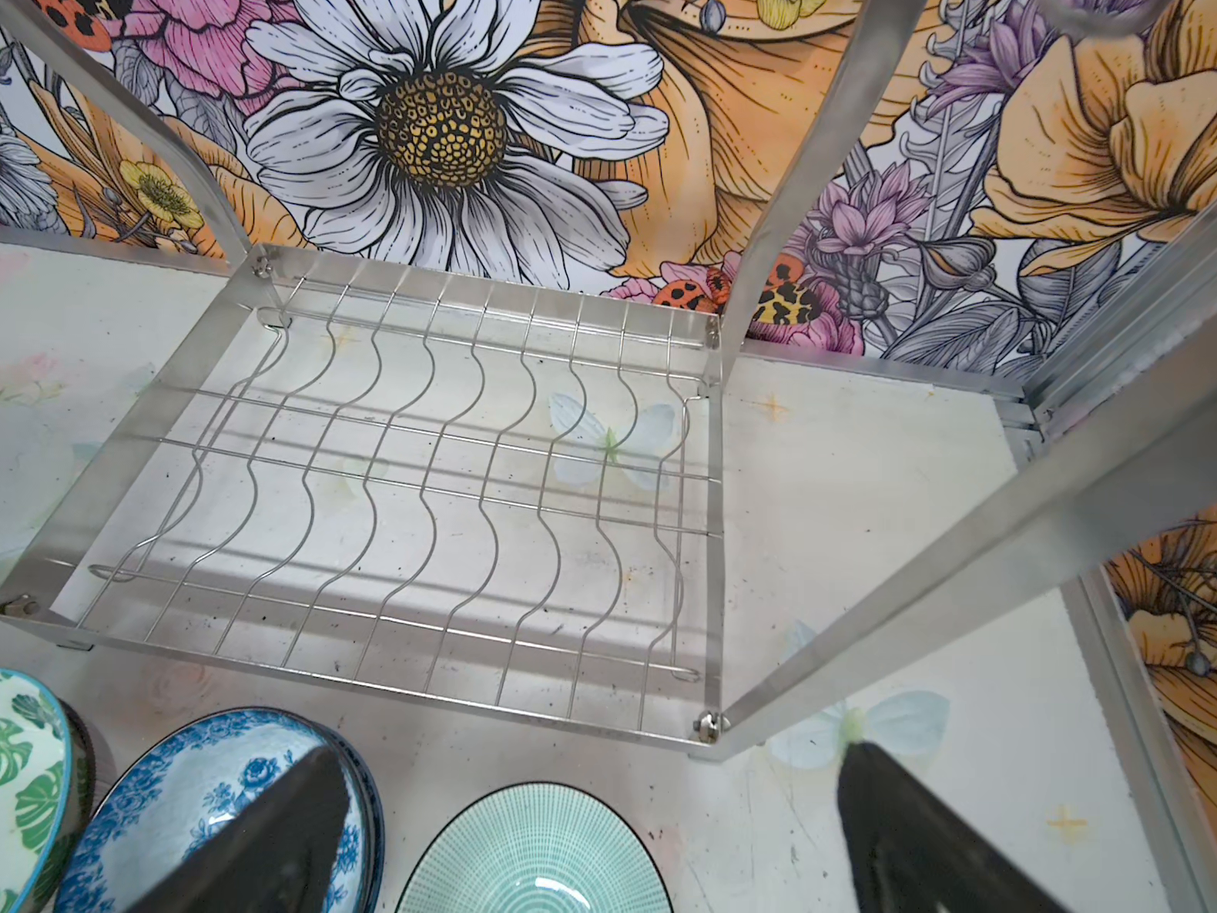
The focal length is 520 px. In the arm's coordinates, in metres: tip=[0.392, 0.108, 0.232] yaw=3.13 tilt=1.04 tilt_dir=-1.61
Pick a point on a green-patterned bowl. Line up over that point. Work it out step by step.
Green-patterned bowl: pixel (542, 850)
Where the gripper would land: (568, 810)
Gap right in the picture ≈ -0.011 m
Gap up in the picture ≈ -0.013 m
Picture right, in the arm's axes = (cos(yaw), sin(yaw)) = (cos(3.13), sin(3.13)) = (-1.000, 0.012)
Picture up, in the arm's axes = (-sin(yaw), cos(yaw)) = (-0.012, -1.000)
Move = gap right × picture right + gap up × picture up = -0.011 × (-1.000, 0.012) + (-0.013) × (-0.012, -1.000) = (0.011, 0.013) m
New position = tip + move = (0.392, 0.108) + (0.011, 0.013) = (0.403, 0.121) m
Length of the move = √(0.011² + 0.013²) = 0.017 m
Lined up already (within 0.02 m)? 0.017 < 0.02, so yes
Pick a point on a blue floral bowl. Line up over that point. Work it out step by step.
Blue floral bowl: pixel (193, 783)
Where the gripper would land: (568, 810)
Gap right in the picture ≈ -0.170 m
Gap up in the picture ≈ 0.011 m
Picture right, in the arm's axes = (cos(yaw), sin(yaw)) = (cos(3.13), sin(3.13)) = (-1.000, 0.012)
Picture up, in the arm's axes = (-sin(yaw), cos(yaw)) = (-0.012, -1.000)
Move = gap right × picture right + gap up × picture up = -0.170 × (-1.000, 0.012) + 0.011 × (-0.012, -1.000) = (0.170, -0.013) m
New position = tip + move = (0.392, 0.108) + (0.170, -0.013) = (0.562, 0.095) m
Length of the move = √(0.170² + (-0.013)²) = 0.170 m
Lined up already (within 0.02 m)? 0.170 ≥ 0.02, so no
